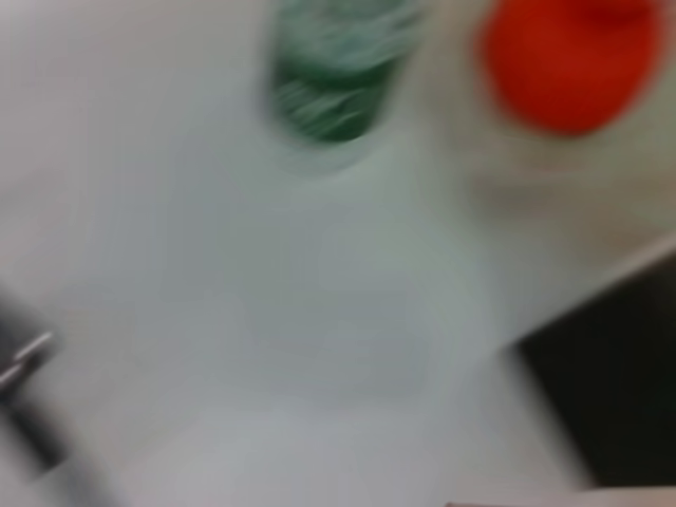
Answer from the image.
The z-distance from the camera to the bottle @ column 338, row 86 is 10.1 in.
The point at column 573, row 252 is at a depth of 11.8 in.
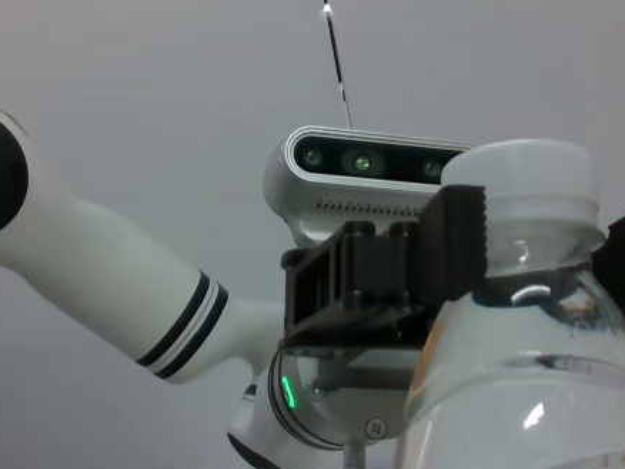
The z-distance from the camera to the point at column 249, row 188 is 31.7 in.
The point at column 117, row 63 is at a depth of 31.3 in.
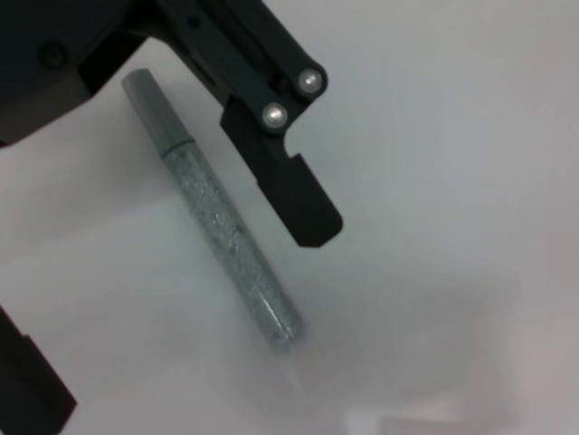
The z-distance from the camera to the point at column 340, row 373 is 7.7 in.
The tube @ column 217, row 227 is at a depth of 7.5 in.
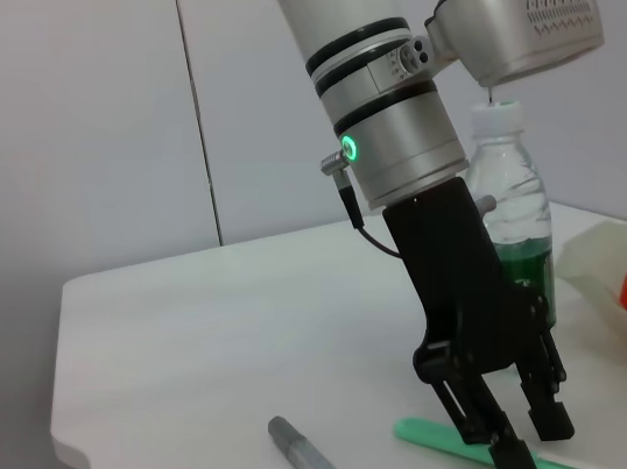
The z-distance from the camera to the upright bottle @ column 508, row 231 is 17.4 in.
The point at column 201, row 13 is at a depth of 34.1 in.
